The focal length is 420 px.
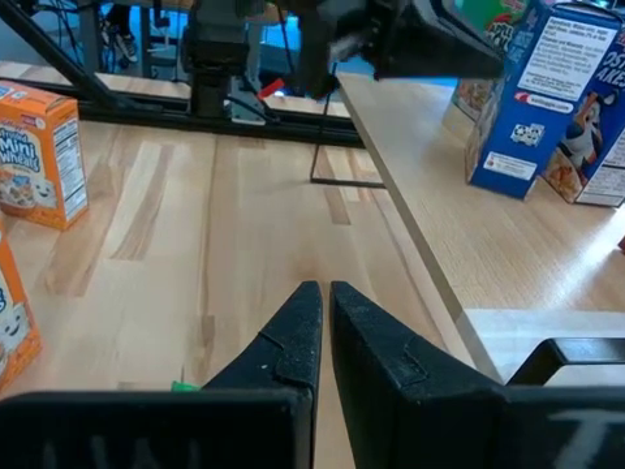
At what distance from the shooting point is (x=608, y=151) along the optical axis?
297 millimetres

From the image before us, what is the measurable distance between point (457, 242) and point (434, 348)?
0.20 m

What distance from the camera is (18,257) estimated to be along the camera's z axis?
368 mm

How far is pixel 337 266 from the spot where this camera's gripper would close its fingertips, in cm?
33.6

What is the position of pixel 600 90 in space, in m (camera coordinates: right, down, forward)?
(0.204, -0.102, 0.305)

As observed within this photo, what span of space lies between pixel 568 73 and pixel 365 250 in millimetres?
262

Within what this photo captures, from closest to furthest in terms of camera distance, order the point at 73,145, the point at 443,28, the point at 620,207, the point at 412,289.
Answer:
the point at 443,28
the point at 620,207
the point at 73,145
the point at 412,289

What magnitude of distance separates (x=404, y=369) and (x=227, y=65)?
1.925 ft

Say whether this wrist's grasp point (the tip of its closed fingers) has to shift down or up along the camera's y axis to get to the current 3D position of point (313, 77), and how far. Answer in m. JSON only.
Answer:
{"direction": "up", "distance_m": 0.110}

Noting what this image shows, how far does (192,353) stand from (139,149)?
1.098ft

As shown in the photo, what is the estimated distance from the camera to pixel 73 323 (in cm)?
32.6

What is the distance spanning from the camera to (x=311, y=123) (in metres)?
0.68

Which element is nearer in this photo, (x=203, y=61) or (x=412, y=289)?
(x=412, y=289)

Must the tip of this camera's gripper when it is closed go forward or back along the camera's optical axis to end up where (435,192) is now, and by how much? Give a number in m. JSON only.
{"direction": "forward", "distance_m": 0.191}

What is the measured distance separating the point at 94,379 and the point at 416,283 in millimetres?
308

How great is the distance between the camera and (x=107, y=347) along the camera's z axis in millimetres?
317

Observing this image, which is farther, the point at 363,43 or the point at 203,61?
the point at 203,61

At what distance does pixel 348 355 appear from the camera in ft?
0.28

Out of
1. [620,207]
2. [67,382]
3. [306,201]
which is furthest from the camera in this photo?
[306,201]

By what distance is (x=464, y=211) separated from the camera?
11.26 inches

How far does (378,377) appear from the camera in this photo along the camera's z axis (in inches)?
2.64

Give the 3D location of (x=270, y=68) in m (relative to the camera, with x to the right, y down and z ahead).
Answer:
(-0.202, -0.789, 1.993)

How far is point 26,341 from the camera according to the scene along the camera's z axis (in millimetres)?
284

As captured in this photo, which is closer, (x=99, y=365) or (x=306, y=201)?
(x=99, y=365)

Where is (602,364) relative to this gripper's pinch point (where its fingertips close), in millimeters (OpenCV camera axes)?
(96, 28, 42)

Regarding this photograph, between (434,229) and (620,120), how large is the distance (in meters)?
0.15

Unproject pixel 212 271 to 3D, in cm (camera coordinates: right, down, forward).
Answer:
(-9.6, 3.5, 40.2)
